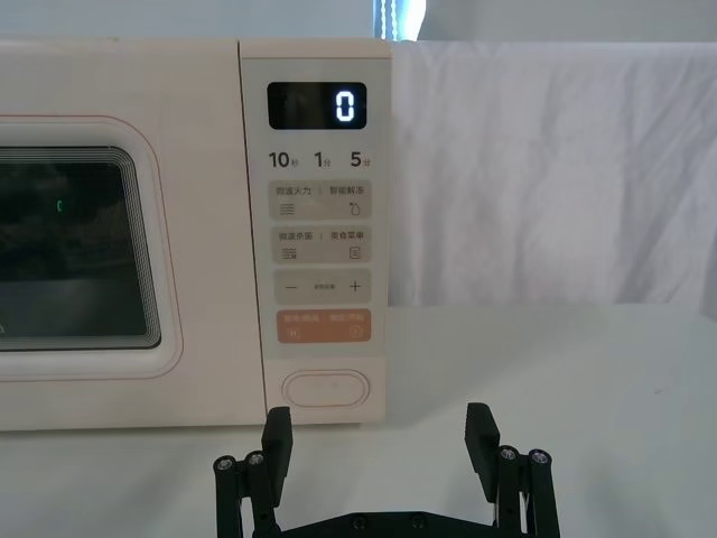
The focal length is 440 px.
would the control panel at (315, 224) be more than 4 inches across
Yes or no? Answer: no
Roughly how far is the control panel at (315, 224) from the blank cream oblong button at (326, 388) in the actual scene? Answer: about 4.4 inches
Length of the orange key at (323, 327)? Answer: about 2.3 inches
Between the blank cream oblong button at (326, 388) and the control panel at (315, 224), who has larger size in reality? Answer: the control panel
